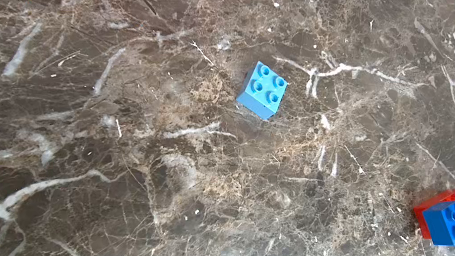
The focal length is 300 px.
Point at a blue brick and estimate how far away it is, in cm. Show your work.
Pixel: (263, 90)
Edges: (250, 110), (275, 73)
Apparent size = √((275 - 250)² + (110 - 73)²) = 45 px
Actual size ≈ 3.6 cm
Depth = focal length · actual size / apparent size = 300 · 3.6 / 45 = 24.0 cm
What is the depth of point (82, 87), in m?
0.21
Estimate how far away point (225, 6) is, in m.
0.28
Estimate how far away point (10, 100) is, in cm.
19.0
